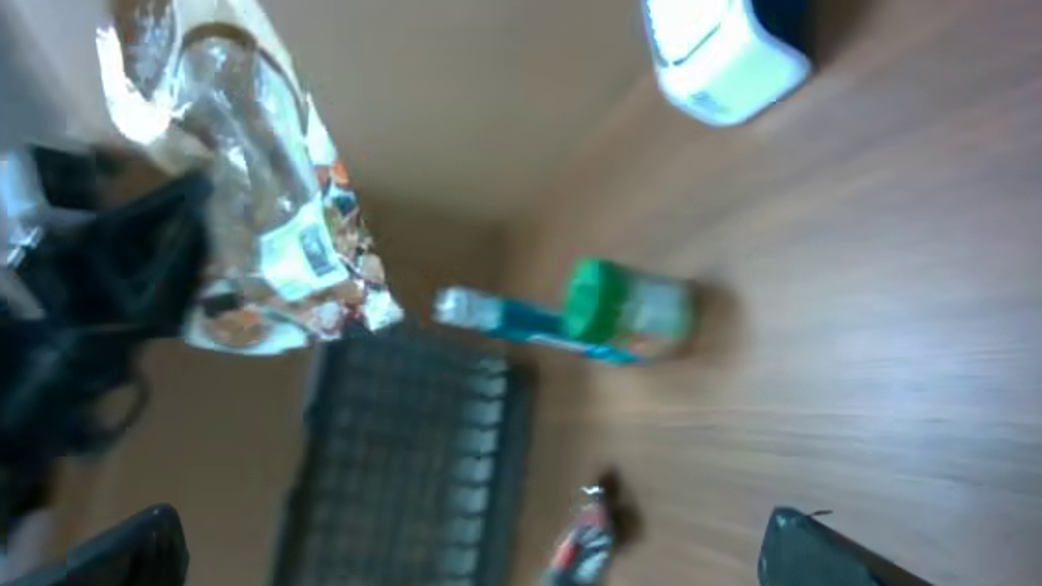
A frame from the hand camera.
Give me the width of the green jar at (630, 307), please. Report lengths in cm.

Maybe 6 centimetres.

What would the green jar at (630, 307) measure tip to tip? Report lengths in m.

Around 0.10 metres, longest side.

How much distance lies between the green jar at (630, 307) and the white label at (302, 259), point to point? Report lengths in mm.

The distance is about 249 millimetres.

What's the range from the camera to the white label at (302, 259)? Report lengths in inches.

It's roughly 12 inches from the lens.

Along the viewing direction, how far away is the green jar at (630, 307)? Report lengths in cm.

Roughly 44 centimetres.

